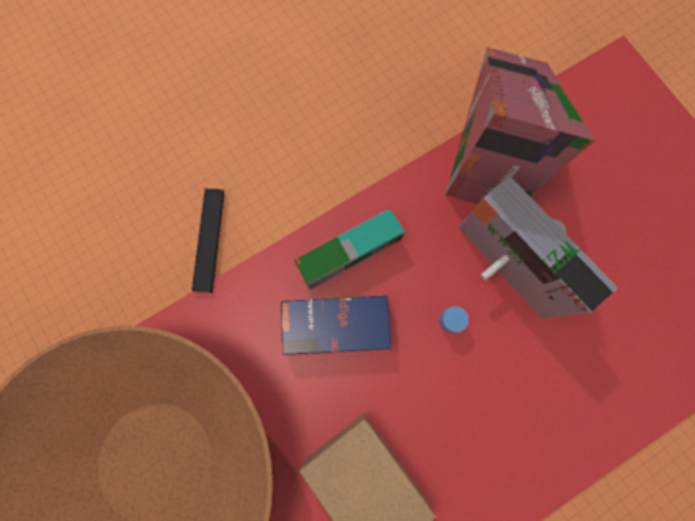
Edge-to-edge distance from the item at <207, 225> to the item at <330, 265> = 5.8 centimetres
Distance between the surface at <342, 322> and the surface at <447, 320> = 6.8 centimetres
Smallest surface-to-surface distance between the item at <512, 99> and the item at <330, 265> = 4.5 centimetres
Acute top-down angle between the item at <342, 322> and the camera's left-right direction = 3°
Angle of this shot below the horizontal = 79°
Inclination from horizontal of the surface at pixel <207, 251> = 1°
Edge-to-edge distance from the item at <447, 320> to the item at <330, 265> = 5.7 centimetres
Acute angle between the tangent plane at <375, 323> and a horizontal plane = 0°
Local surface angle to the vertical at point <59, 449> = 45°
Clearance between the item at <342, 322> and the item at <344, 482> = 4.0 centimetres
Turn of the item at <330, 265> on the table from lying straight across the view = 29°
